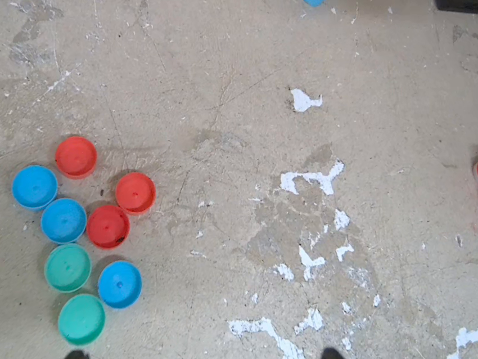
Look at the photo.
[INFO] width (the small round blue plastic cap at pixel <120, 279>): 2.6 centimeters
